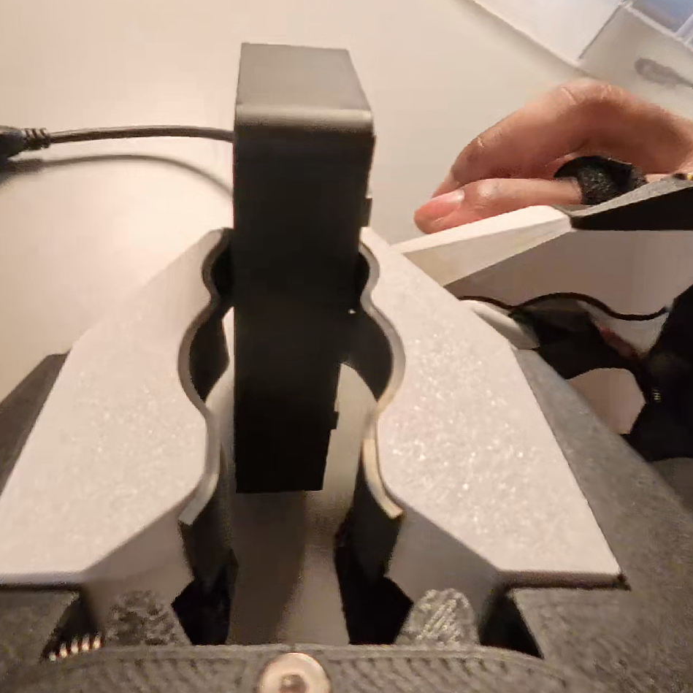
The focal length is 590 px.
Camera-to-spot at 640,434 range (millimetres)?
about 201 mm
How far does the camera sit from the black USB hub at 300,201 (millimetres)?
about 101 mm
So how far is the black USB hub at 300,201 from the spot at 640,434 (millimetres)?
about 151 mm
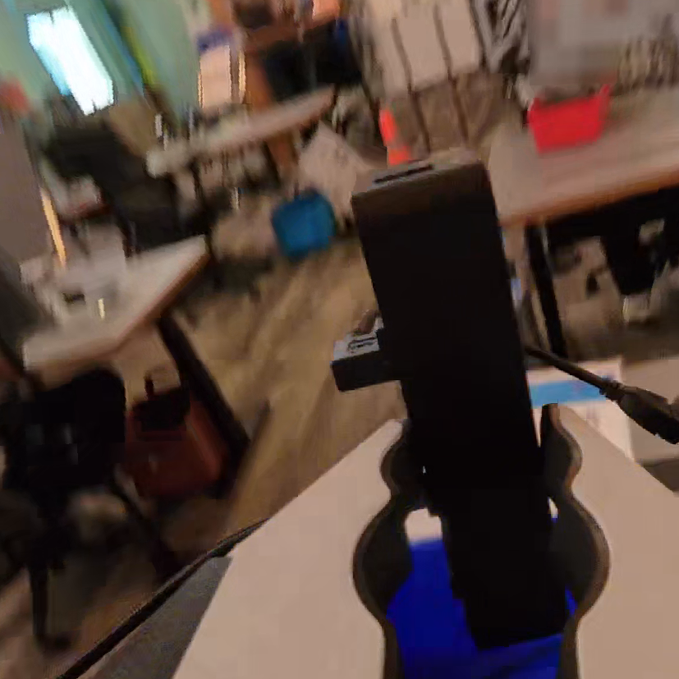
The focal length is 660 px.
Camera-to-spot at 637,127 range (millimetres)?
about 1882 mm
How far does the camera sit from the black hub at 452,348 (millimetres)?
about 121 mm
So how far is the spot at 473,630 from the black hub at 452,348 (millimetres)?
about 67 mm
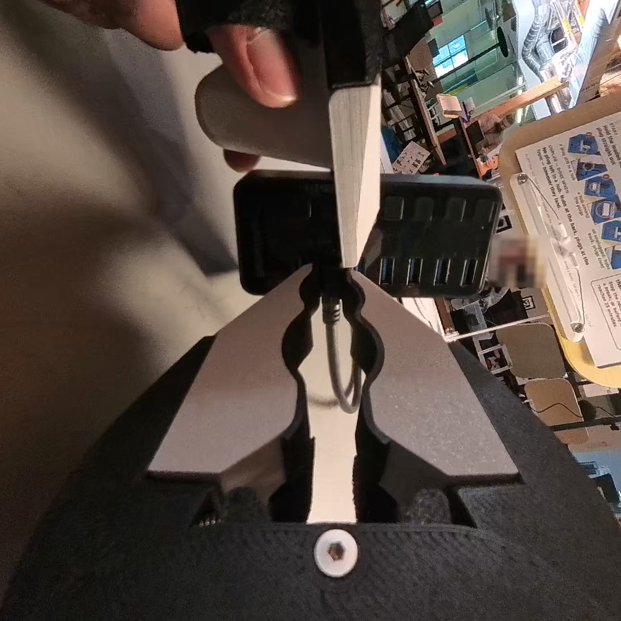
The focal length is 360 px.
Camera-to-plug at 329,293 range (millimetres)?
about 145 mm
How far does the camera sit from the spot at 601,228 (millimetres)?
about 404 mm
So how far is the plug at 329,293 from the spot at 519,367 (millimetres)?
about 1877 mm
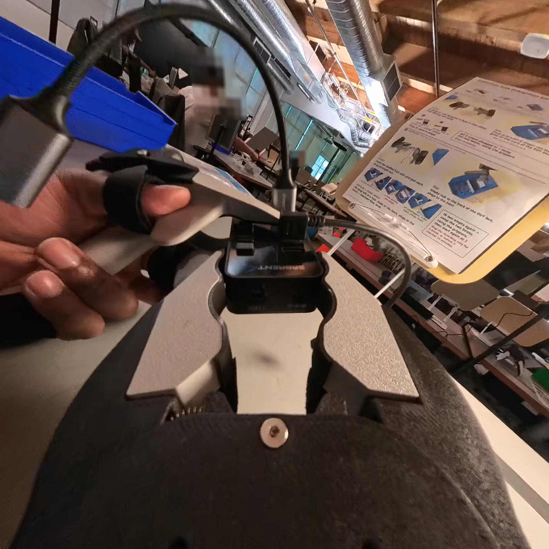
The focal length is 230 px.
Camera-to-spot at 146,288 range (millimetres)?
about 172 mm
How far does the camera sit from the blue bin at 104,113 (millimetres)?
about 405 mm
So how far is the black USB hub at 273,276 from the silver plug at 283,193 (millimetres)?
about 66 mm
